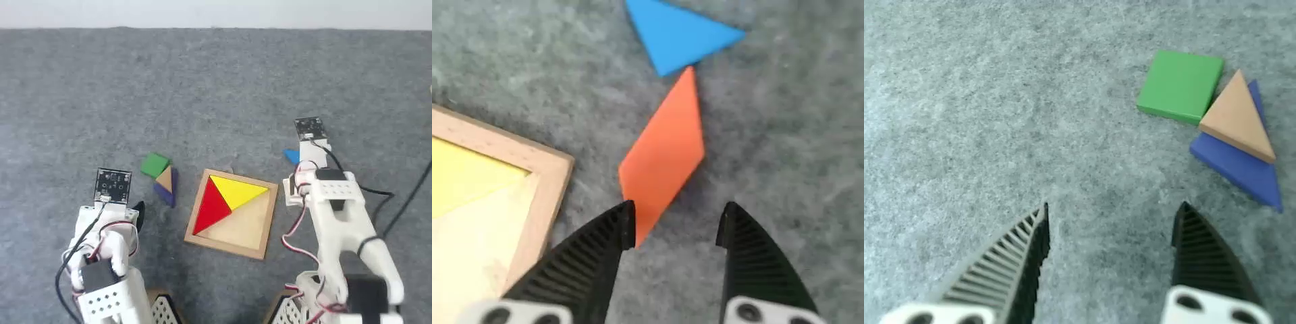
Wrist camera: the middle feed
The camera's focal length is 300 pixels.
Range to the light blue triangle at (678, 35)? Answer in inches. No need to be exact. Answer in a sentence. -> The light blue triangle at (678, 35) appears at a camera distance of 4 inches.
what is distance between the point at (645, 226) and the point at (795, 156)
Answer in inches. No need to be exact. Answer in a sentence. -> Going straight from the point at (645, 226) to the point at (795, 156) covers 3 inches.
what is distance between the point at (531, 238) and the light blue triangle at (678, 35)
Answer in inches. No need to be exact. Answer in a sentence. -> Measured point to point, the point at (531, 238) and the light blue triangle at (678, 35) are 4 inches apart.
